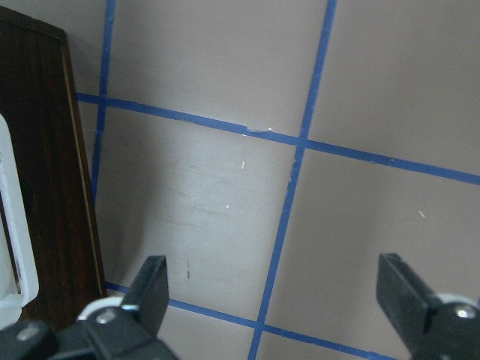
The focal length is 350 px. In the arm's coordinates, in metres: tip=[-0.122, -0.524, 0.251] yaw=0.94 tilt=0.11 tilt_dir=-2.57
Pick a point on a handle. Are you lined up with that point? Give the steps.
Handle: at (10, 191)
Spot straight below the gripper: (283, 177)
Offset right in the picture ≈ -0.203 m
Offset up in the picture ≈ 0.014 m (measured in the arm's xy plane; from this camera angle, the point appears below the landing spot)
Picture right, in the arm's axes = (cos(yaw), sin(yaw)) = (cos(0.94), sin(0.94)) = (0.590, 0.808)
Picture up, in the arm's axes = (-sin(yaw), cos(yaw)) = (-0.808, 0.590)
Move = offset right × picture right + offset up × picture up = -0.203 × (0.590, 0.808) + 0.014 × (-0.808, 0.590) = (-0.131, -0.156) m
Target = tip + move = (-0.122, -0.524) + (-0.131, -0.156) = (-0.253, -0.680) m
Length of the move = √((-0.131)² + (-0.156)²) = 0.204 m
Lined up (within 0.02 m)? 0.204 ≥ 0.02, so no
